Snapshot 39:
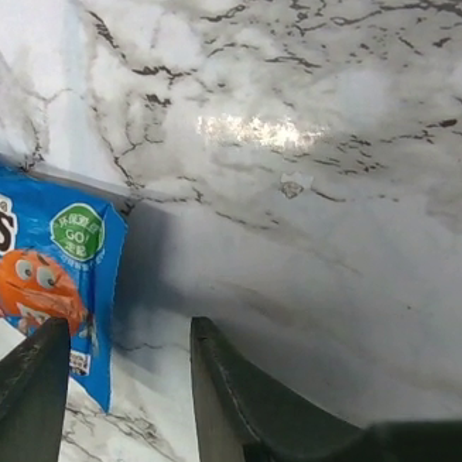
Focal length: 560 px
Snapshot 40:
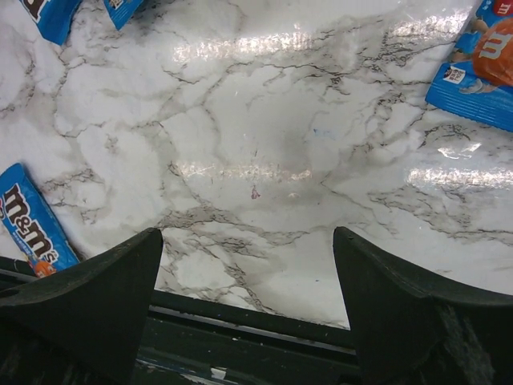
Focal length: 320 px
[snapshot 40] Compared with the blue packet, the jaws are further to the right in the image.
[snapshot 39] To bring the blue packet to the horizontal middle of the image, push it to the right.
